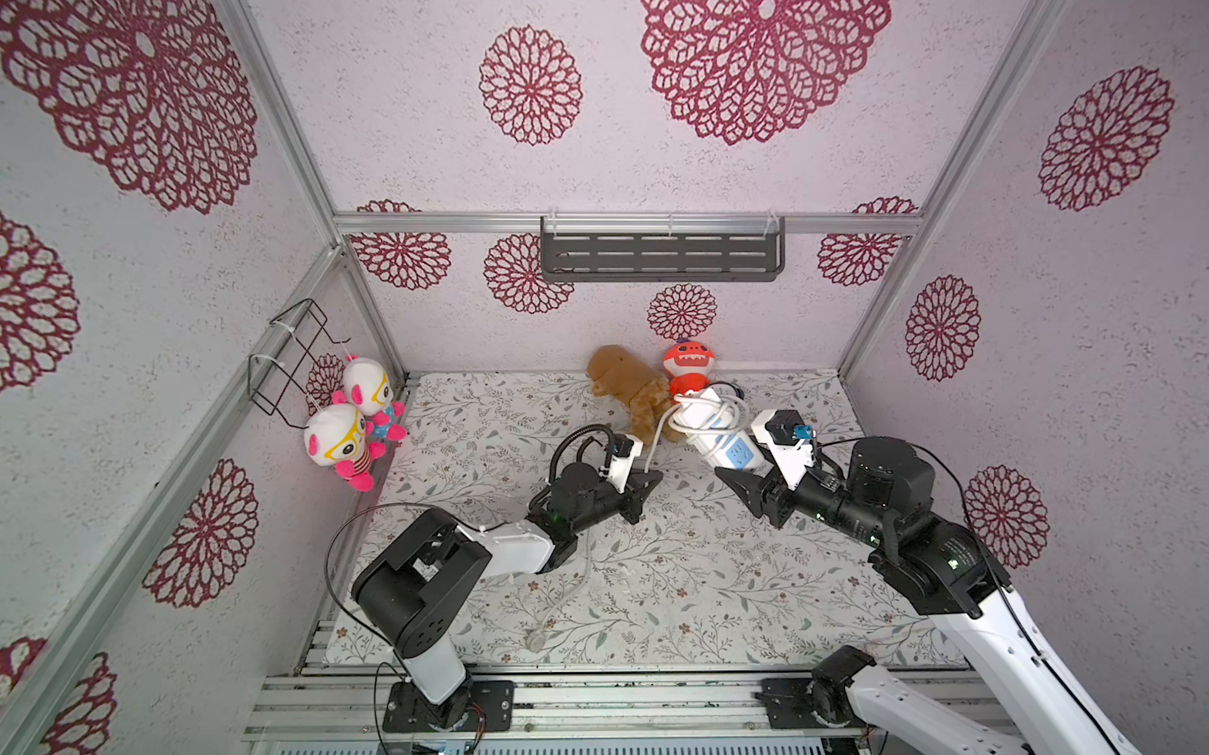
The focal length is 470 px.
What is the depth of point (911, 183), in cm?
90.9
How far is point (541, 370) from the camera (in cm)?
125.5
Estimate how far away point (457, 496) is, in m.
1.013
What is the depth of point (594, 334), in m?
1.199
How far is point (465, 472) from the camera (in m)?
1.046
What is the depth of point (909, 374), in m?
1.026
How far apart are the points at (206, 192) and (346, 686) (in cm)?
78.9
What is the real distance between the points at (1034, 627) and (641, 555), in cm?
59.8
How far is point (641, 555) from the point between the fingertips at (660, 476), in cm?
18.4
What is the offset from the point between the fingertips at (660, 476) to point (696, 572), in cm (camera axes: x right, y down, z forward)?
7.5, 19.1, 5.5
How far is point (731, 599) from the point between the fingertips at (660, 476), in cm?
27.0
